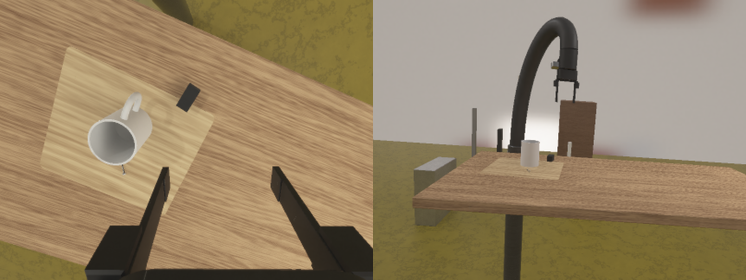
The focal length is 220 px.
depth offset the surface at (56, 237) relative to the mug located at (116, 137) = 4.6 inches
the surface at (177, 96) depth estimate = 15.0 inches
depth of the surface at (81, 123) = 16.4 inches
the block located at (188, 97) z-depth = 14.0 inches
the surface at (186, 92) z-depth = 14.0 inches
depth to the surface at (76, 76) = 15.2 inches
